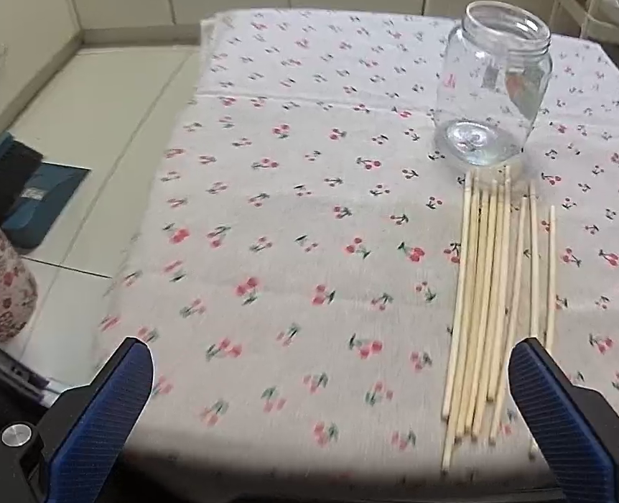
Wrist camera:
<question>What is the true 3D distance from the spot at (59, 448) to the spot at (548, 328)? Round it.</question>
<answer>11 in</answer>
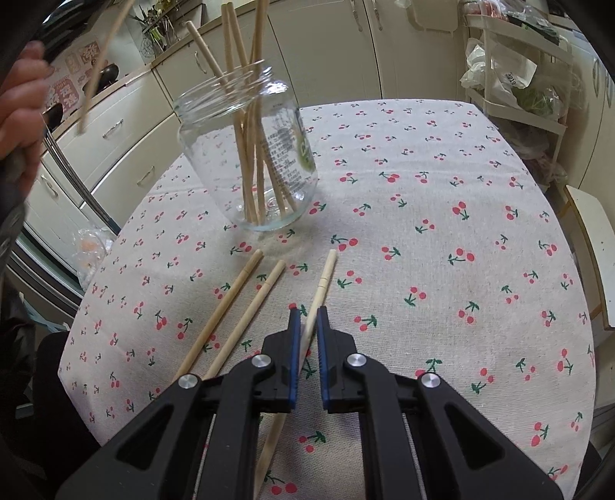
<question>What is the true 3D distance from the spot at (114, 333) to the spot at (447, 112)? Round it.</question>
<answer>18 in</answer>
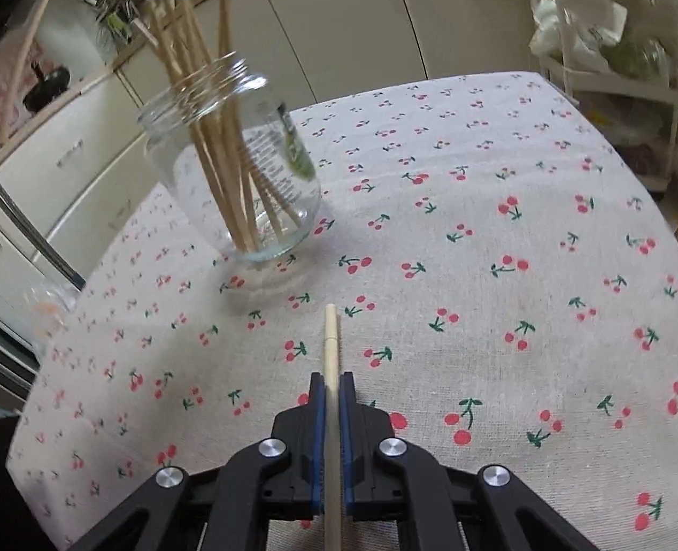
<question>What is the true 3D distance from the spot at (148, 73) to the spot at (72, 348)? Round it.</question>
<answer>50 in</answer>
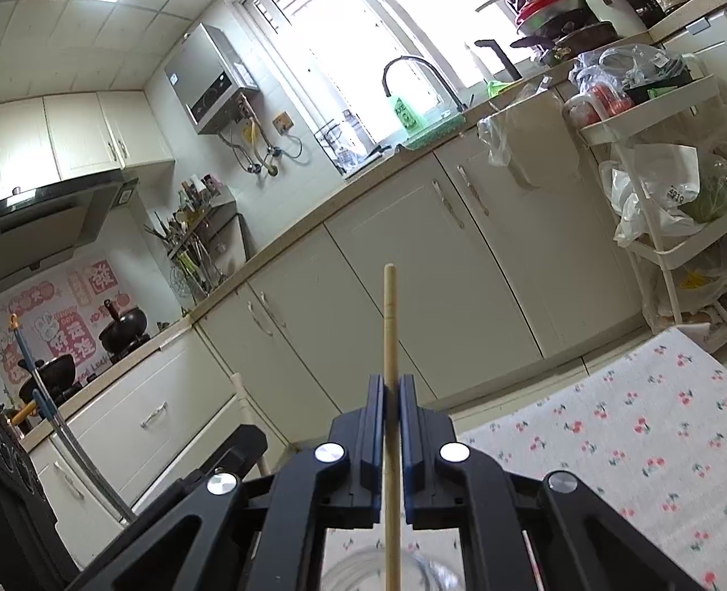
<question>What is the true 3D distance from the spot at (140, 254) to the spot at (579, 131)? Round it.</question>
<answer>85 in</answer>
